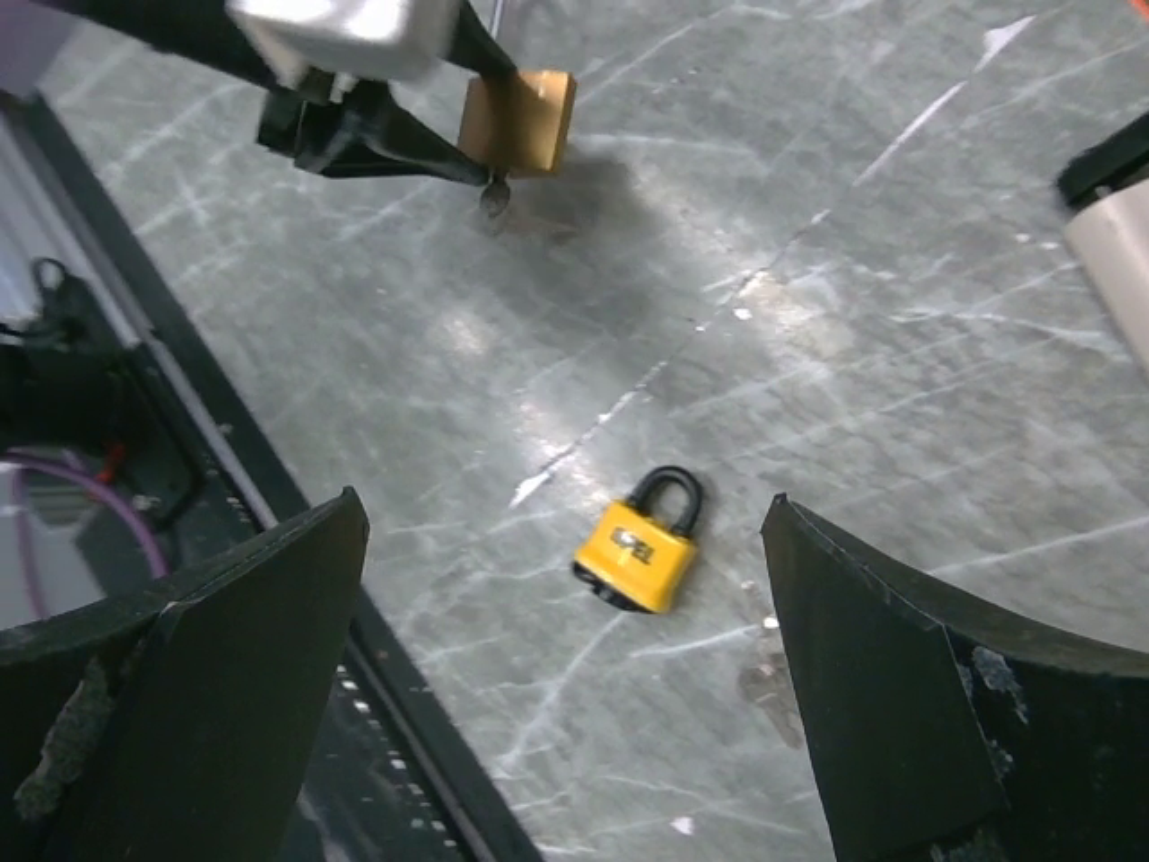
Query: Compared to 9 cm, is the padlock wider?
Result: No
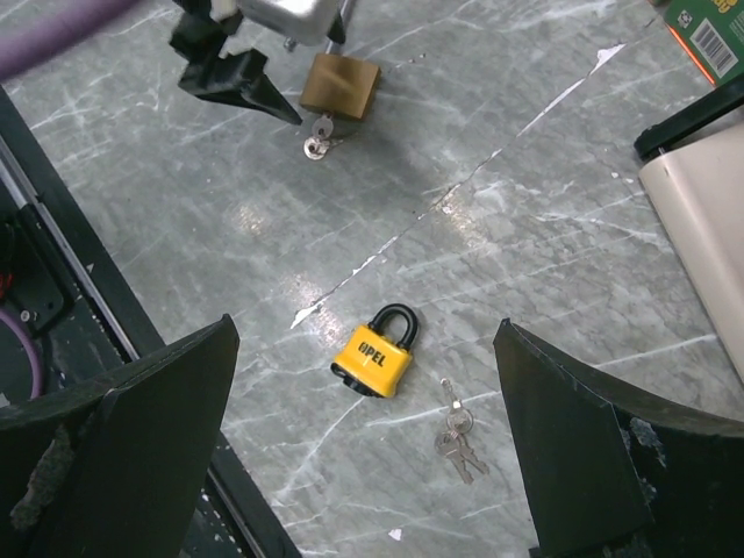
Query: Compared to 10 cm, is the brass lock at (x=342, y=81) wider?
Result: No
